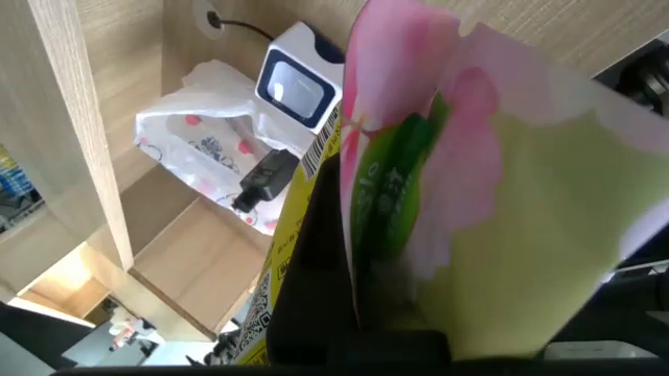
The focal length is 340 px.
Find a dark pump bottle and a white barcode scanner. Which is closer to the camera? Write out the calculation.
Dark pump bottle: at (263, 183), depth ≈ 54.8 cm
White barcode scanner: at (300, 79), depth ≈ 39.8 cm
Depths: 39.8 < 54.8
Closer: white barcode scanner
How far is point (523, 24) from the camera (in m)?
0.29
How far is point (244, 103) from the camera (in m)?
0.49
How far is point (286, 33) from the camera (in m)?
0.39
